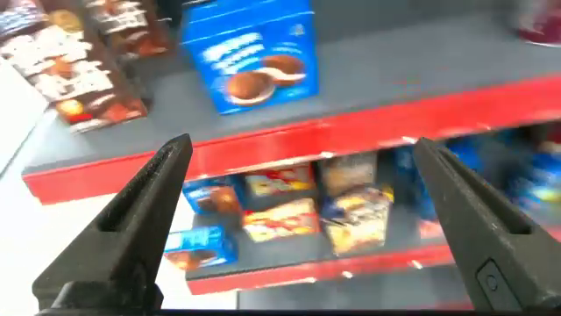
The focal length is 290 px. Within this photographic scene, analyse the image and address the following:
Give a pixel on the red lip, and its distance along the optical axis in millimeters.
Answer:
[289,140], 293 millimeters

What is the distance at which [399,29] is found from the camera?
14.26 inches

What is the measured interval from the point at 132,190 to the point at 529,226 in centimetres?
11.5

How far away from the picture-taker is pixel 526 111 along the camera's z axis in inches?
10.99

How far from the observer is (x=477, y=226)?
0.082 meters

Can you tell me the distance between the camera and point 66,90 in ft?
0.981

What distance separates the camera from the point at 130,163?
311mm

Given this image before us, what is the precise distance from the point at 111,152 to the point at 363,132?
275 mm

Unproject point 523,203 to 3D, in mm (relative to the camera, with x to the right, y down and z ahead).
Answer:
(498, 81, 578)

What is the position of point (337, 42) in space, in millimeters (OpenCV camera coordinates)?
(74, -157, 368)

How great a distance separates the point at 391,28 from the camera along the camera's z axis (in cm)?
36.7

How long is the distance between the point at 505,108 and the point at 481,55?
0.216ft

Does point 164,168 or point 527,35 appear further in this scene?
point 527,35

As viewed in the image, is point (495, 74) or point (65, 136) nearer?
point (495, 74)

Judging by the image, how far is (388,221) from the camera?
2.039 feet

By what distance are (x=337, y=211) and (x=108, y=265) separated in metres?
0.482

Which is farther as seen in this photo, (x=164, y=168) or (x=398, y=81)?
(x=398, y=81)

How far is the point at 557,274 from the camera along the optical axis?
6.5 centimetres
